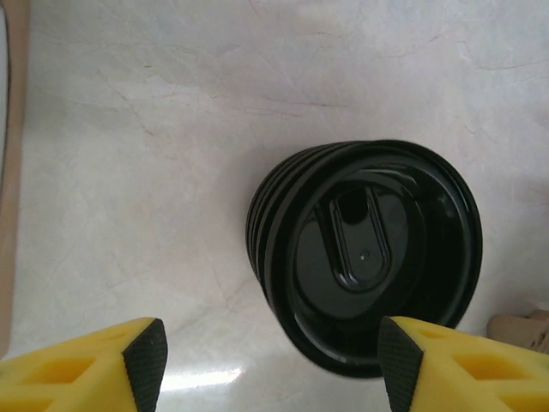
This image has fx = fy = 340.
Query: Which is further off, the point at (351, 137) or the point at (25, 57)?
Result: point at (351, 137)
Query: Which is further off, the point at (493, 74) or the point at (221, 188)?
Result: point at (493, 74)
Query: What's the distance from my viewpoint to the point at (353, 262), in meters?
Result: 0.142
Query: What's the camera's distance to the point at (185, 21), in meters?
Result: 0.155
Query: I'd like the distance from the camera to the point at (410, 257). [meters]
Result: 0.155
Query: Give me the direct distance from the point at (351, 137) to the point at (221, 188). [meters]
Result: 0.079
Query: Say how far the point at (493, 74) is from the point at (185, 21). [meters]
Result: 0.192
